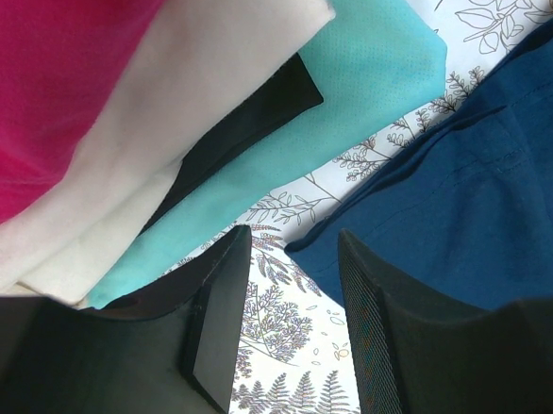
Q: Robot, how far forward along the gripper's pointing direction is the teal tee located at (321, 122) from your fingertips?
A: about 4.2 centimetres
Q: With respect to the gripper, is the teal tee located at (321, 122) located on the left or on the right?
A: right
